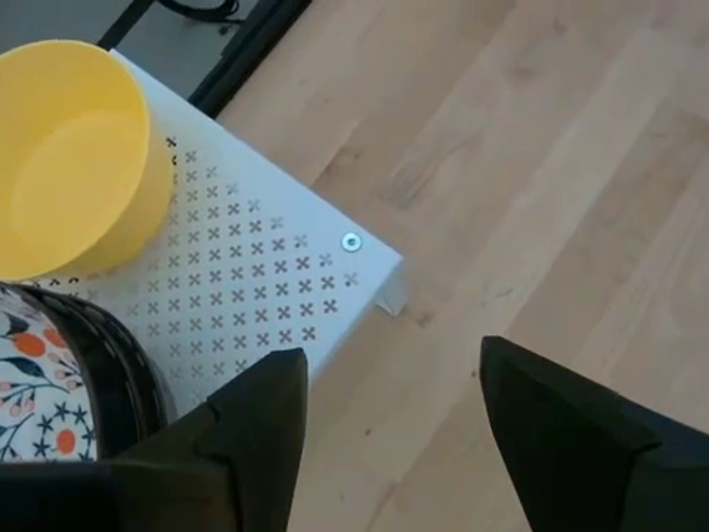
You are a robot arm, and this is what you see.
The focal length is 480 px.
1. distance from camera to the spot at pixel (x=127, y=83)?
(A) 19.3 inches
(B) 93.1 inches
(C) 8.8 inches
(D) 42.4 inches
C
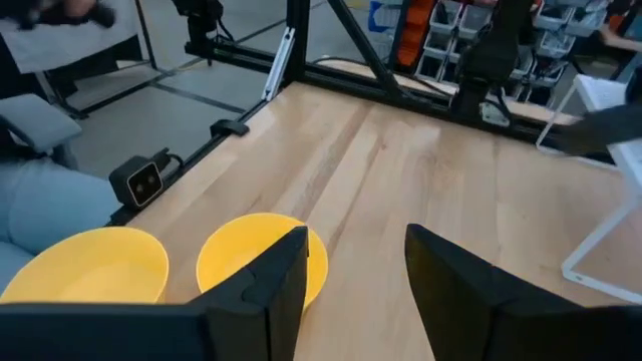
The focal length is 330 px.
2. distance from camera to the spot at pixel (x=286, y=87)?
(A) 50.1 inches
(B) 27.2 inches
B
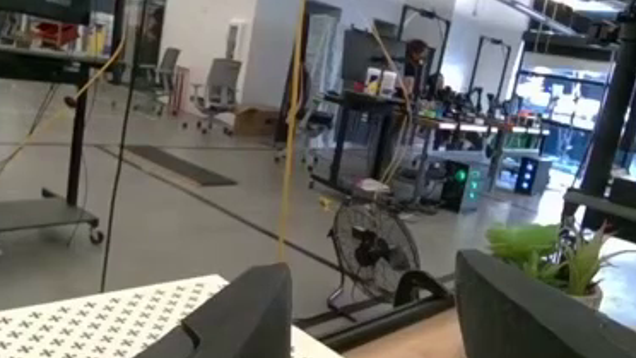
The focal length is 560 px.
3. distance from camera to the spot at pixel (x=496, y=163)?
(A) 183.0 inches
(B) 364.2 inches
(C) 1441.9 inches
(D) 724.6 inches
A
